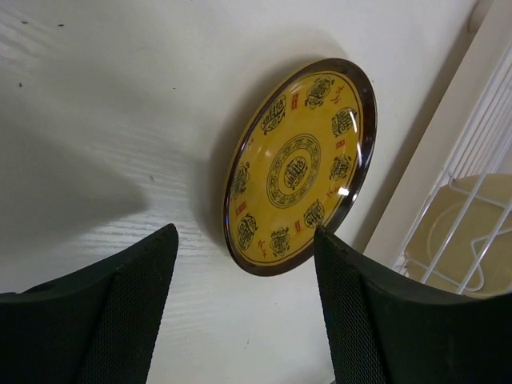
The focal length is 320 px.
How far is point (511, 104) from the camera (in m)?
0.37
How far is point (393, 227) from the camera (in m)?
0.32
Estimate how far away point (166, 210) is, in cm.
16.1
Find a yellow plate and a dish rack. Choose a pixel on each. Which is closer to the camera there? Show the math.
Yellow plate: pixel (301, 160), depth ≈ 21.5 cm
Dish rack: pixel (466, 140), depth ≈ 30.6 cm
Depths: 21.5 < 30.6
Closer to the camera: yellow plate
